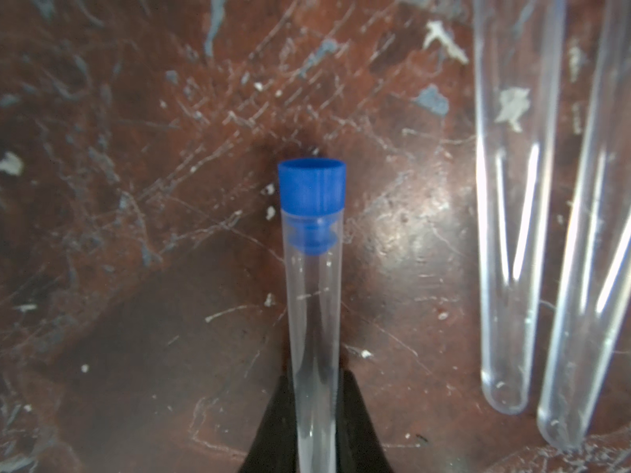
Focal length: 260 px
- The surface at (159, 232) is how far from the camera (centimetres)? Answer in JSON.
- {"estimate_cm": 7.5}
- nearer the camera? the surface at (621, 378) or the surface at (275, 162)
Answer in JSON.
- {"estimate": "surface at (275, 162)"}
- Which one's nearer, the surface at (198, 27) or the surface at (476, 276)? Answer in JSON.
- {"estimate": "surface at (198, 27)"}
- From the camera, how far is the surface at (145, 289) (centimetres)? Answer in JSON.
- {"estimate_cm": 8.2}
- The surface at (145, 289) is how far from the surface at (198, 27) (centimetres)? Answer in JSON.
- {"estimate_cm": 6.8}
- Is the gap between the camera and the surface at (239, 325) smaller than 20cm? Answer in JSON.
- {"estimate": true}
